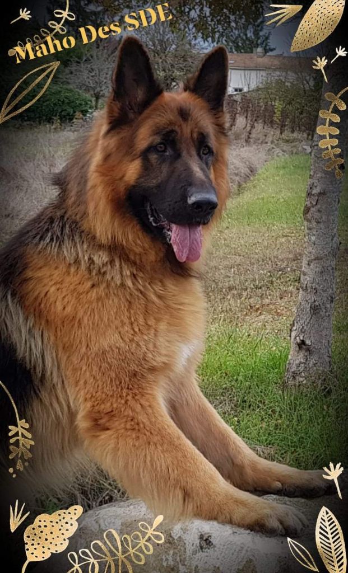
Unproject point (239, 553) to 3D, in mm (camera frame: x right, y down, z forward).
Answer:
(268, 1095, 2188)

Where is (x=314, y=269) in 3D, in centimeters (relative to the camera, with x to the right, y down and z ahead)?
(65, -8, 250)

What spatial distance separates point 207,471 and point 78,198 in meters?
1.28

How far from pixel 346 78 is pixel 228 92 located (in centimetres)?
52

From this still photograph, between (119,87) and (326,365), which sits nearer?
(119,87)

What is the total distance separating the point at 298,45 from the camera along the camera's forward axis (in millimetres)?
2326

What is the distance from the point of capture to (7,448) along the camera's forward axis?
2355 mm

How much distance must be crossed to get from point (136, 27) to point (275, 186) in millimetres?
914

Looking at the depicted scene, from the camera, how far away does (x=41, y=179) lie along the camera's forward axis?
238cm

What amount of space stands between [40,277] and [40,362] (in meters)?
0.37

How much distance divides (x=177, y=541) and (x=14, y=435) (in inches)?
32.6

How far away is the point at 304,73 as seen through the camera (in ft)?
7.77

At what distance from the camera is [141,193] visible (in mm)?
2266

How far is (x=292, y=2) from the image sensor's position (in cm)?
232

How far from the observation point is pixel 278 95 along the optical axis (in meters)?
2.41

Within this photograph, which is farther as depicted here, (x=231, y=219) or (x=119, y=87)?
(x=231, y=219)

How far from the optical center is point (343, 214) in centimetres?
249

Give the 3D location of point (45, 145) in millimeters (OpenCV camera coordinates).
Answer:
(-563, -621, 2348)

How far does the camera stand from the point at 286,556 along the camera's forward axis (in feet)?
7.31

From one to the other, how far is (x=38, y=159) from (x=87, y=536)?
5.45 ft
